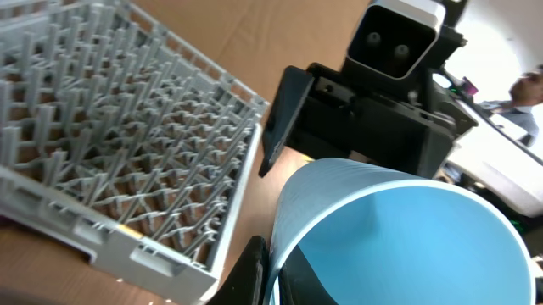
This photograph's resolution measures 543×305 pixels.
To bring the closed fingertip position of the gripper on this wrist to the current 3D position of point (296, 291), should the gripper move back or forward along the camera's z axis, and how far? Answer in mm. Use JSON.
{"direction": "back", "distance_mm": 36}

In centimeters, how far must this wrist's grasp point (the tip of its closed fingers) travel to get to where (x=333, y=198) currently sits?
3.6

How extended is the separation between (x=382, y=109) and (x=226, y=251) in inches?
16.06

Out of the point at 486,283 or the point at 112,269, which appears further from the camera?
the point at 112,269

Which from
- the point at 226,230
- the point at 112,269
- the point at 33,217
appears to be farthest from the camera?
the point at 226,230

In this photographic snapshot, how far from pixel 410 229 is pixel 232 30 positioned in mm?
817

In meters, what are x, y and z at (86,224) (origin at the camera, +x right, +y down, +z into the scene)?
(-0.220, 0.083, 0.320)

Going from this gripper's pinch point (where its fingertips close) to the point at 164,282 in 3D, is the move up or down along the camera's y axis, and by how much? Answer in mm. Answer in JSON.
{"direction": "down", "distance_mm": 139}

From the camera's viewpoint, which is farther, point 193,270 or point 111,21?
point 111,21

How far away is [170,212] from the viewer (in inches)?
17.82

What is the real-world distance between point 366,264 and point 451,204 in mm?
58

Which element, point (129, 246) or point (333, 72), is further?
point (129, 246)

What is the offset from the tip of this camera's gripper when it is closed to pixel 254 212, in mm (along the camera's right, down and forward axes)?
(-40, 96, 507)

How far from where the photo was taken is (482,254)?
86 mm

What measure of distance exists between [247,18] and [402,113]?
72.0cm

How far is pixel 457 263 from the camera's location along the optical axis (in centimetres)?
9.4

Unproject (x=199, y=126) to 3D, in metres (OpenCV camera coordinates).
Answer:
(-0.167, -0.060, 0.624)

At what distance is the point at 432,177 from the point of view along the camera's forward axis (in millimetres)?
162

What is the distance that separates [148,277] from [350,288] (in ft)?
1.073

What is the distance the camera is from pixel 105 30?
61.6 centimetres

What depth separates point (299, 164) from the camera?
843mm

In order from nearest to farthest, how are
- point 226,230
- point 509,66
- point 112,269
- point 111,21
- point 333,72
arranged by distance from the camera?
point 333,72, point 112,269, point 226,230, point 111,21, point 509,66

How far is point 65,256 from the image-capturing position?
346 millimetres

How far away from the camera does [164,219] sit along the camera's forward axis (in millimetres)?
451

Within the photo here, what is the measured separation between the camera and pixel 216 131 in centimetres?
64.2

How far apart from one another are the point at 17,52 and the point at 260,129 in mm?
503

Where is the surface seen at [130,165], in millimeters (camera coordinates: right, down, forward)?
(-243, 21, 464)
